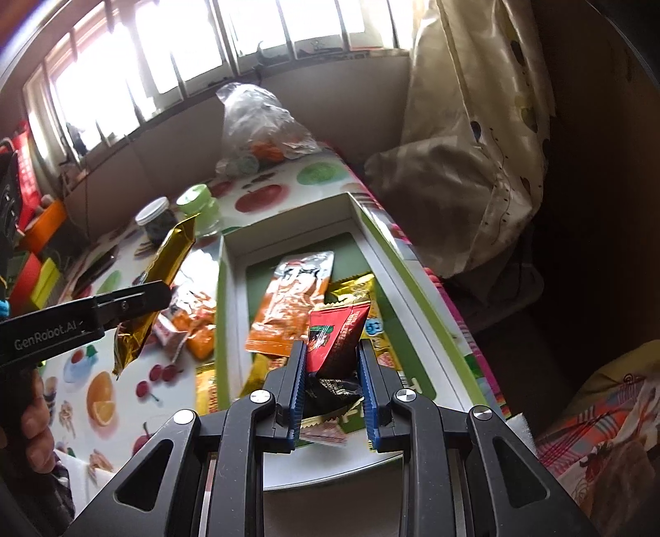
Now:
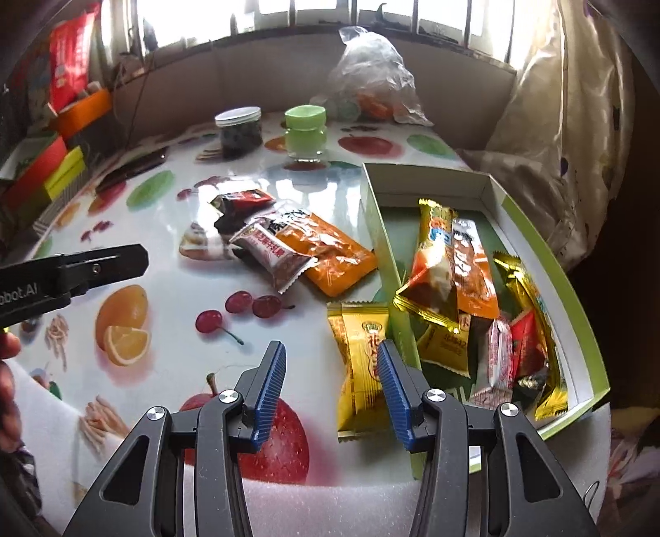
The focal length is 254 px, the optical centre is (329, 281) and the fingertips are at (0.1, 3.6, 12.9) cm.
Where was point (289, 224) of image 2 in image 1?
[180, 307]
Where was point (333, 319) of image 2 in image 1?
[198, 376]
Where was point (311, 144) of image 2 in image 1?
[206, 220]
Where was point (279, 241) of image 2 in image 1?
[168, 325]
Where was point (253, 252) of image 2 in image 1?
[157, 336]
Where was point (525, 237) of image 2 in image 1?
[383, 249]
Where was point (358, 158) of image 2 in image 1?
[245, 218]
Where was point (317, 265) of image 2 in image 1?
[194, 337]
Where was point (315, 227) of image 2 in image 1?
[197, 304]
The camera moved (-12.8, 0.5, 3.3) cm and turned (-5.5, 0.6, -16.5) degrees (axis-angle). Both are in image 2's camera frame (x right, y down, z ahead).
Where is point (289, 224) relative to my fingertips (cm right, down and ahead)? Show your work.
Same point in image 1: (180, 307)
Lens distortion: too large to triangulate
Depth ≈ 20.4 cm
Right of the camera = (x - centre x) · depth / focal length = (289 - 329) · 20.4 / 254 = -3.2 cm
Down from the camera = (y - centre y) · depth / focal length = (224 - 281) · 20.4 / 254 = -4.6 cm
Offset = (right, down, depth) - fingertips = (-3.2, -4.6, 20.4) - (0.1, 3.6, 12.9) = (-3.3, -8.2, 7.5) cm
If I closed now, would that point be between the fingertips? no
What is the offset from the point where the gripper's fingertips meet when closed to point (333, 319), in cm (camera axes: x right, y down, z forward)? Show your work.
Same point in image 1: (198, 376)
Lens distortion: too large to triangulate
Depth ≈ 15.0 cm
Right of the camera = (x - centre x) · depth / focal length = (333 - 329) · 15.0 / 254 = 0.2 cm
Down from the camera = (y - centre y) · depth / focal length = (319 - 281) · 15.0 / 254 = 2.2 cm
Offset = (right, down, depth) - fingertips = (0.2, 2.2, 15.0) - (0.1, 3.6, 12.9) = (0.1, -1.4, 2.1) cm
If I closed now, would that point be between the fingertips? no
